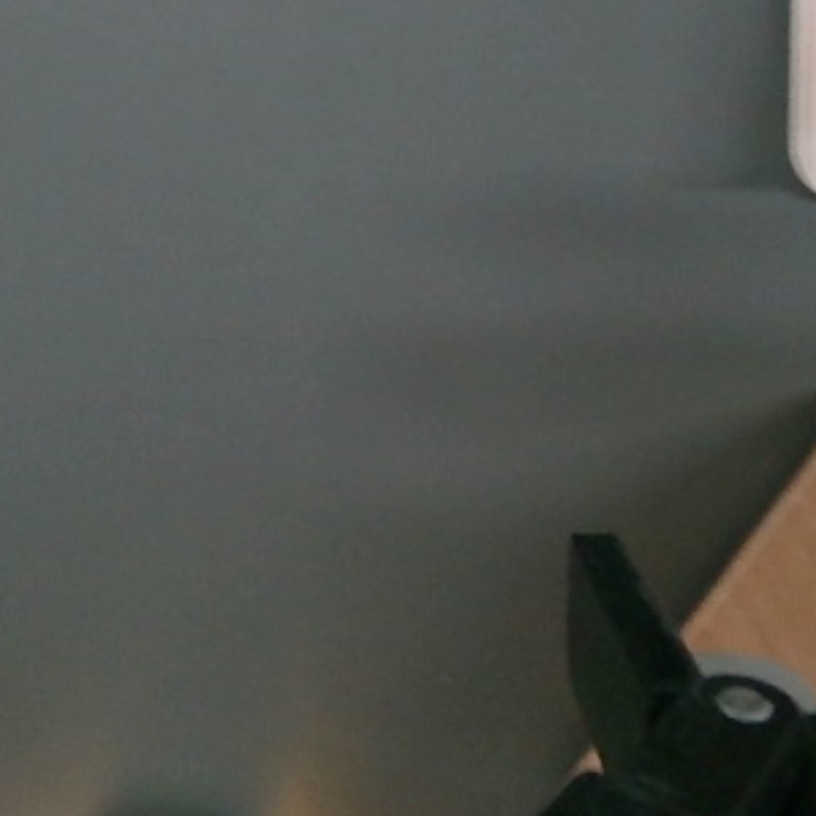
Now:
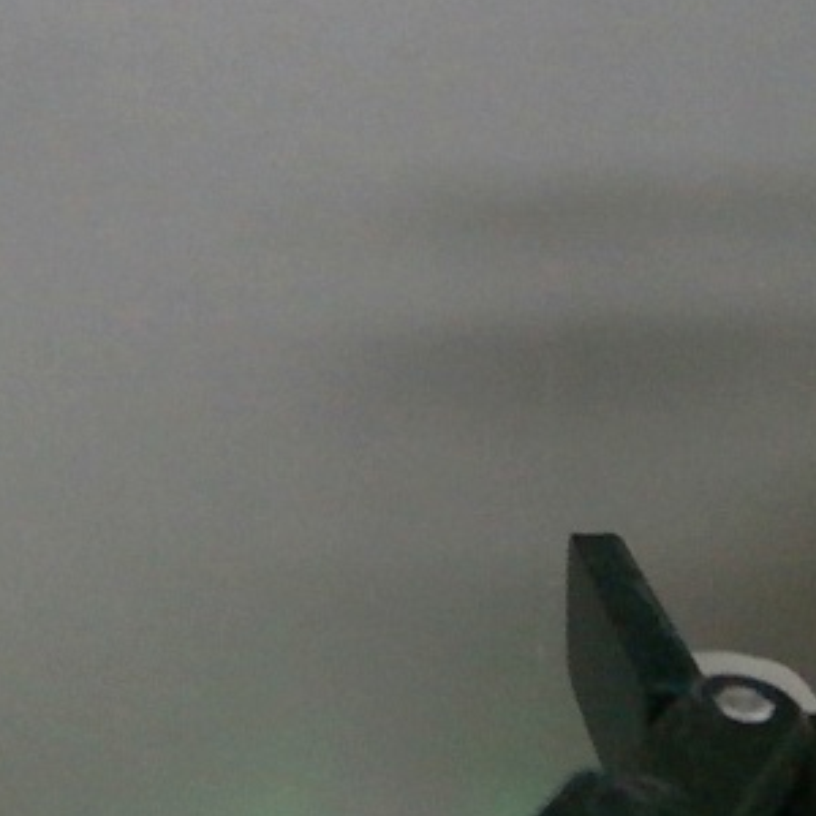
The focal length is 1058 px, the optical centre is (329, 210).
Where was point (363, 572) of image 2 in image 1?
[142, 546]
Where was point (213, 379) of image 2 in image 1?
[9, 364]
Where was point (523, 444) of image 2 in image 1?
[283, 439]
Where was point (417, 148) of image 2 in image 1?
[187, 167]
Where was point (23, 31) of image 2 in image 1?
out of view
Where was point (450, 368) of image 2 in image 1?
[217, 366]
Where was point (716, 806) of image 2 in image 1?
on the gripper
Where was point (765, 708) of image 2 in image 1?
on the gripper
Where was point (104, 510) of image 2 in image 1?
out of view
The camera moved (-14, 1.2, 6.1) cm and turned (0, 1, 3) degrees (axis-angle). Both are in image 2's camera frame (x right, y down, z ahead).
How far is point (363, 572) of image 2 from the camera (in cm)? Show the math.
Same point in image 1: (142, 546)
Lens distortion: small
With the camera's turn undone = (142, 546) rotated by (0, -1, -3) degrees = (141, 557)
Parallax in x = 141 - 363 = -222 px
Pixels from centre = 141 - 329 = -188 px
Depth = (focal length * move right - pixels from centre * move ahead) / parallax = (1058 * (-14) - (-188) * 6.1) / (-222) = (-14812 - (-1146.8)) / (-222) = -13665.2 / (-222) = 61.6 cm
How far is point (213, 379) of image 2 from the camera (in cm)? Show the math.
Same point in image 1: (9, 364)
Lens distortion: small
With the camera's turn undone = (9, 364) rotated by (0, -1, -3) degrees = (-3, 382)
Parallax in x = -3 - 213 = -216 px
Pixels from centre = -3 - 329 = -332 px
Depth = (focal length * move right - pixels from centre * move ahead) / parallax = (1058 * (-14) - (-332) * 6.1) / (-216) = (-14812 - (-2025.2)) / (-216) = -12786.8 / (-216) = 59.2 cm
